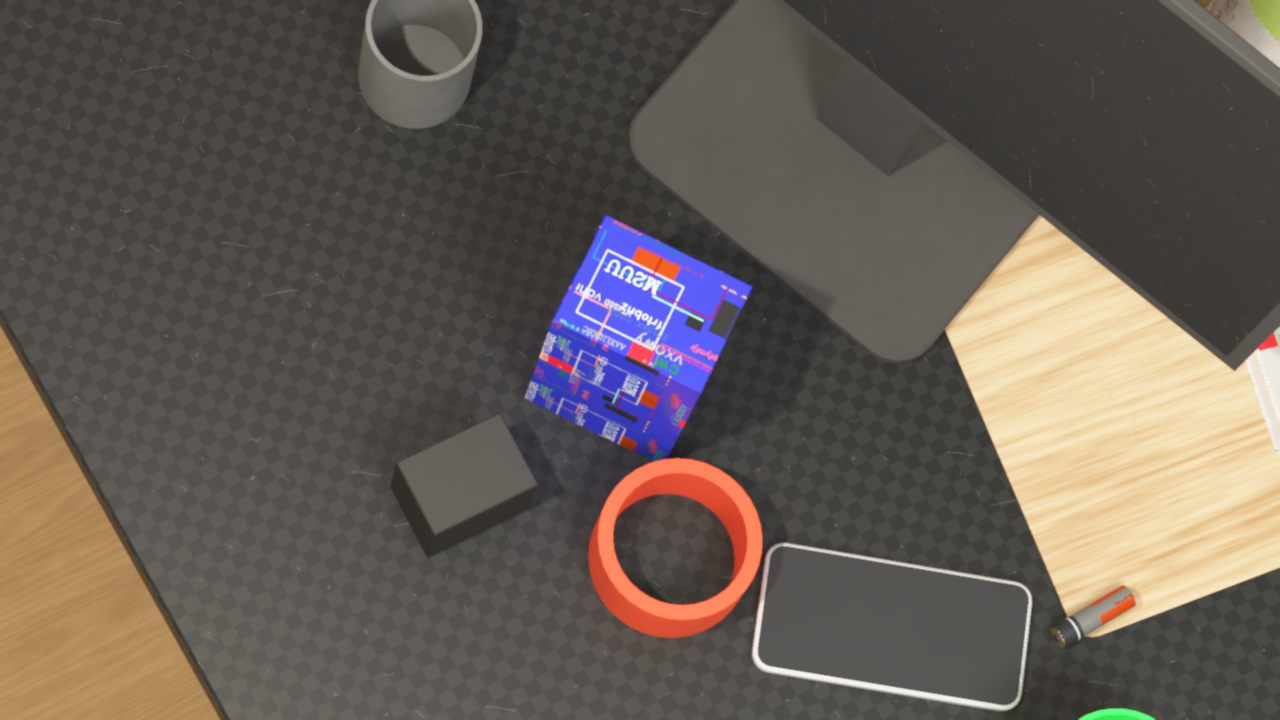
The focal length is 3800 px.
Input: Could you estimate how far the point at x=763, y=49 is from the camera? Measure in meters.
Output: 2.25
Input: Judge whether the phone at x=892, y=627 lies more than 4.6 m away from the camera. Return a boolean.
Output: false
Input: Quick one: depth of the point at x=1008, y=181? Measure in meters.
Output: 2.11
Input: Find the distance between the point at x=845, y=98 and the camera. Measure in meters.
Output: 2.19
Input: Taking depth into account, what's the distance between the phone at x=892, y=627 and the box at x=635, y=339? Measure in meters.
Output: 0.25
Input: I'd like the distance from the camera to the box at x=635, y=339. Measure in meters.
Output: 2.04
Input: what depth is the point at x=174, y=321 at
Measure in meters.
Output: 2.17
